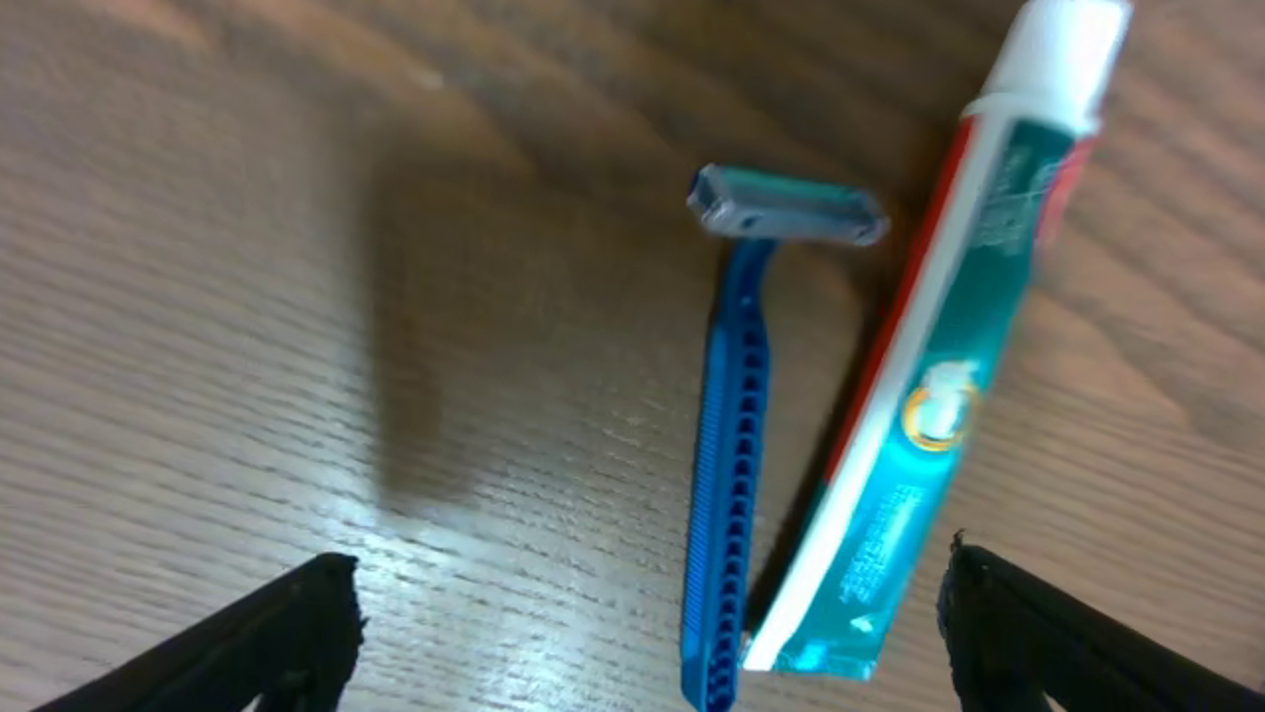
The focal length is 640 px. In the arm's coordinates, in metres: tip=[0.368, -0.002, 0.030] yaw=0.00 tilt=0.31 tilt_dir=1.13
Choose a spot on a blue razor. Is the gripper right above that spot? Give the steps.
Blue razor: pixel (730, 475)
Spot straight below the gripper: (604, 481)
Offset right in the picture ~ 0.025 m
Offset up in the picture ~ 0.003 m
Picture right, in the arm's axes = (cos(yaw), sin(yaw)) = (cos(0.00), sin(0.00)) = (1.000, 0.000)
Picture up, in the arm's axes = (-sin(yaw), cos(yaw)) = (0.000, 1.000)
Move = offset right * picture right + offset up * picture up = 0.025 * (1.000, 0.000) + 0.003 * (0.000, 1.000) = (0.025, 0.003) m
New position = tip + move = (0.368, -0.002) + (0.025, 0.003) = (0.393, 0.001) m
Length of the move = sqrt(0.025**2 + 0.003**2) = 0.025 m
Lined up (within 0.02 m)? 0.025 >= 0.02, so no
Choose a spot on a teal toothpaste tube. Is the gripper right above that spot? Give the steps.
Teal toothpaste tube: pixel (929, 396)
Spot straight below the gripper: (604, 481)
Offset right in the picture ~ 0.060 m
Offset up in the picture ~ 0.022 m
Picture right, in the arm's axes = (cos(yaw), sin(yaw)) = (cos(0.00), sin(0.00)) = (1.000, 0.000)
Picture up, in the arm's axes = (-sin(yaw), cos(yaw)) = (0.000, 1.000)
Move = offset right * picture right + offset up * picture up = 0.060 * (1.000, 0.000) + 0.022 * (0.000, 1.000) = (0.060, 0.022) m
New position = tip + move = (0.368, -0.002) + (0.060, 0.022) = (0.428, 0.020) m
Length of the move = sqrt(0.060**2 + 0.022**2) = 0.064 m
Lined up (within 0.02 m)? 0.064 >= 0.02, so no
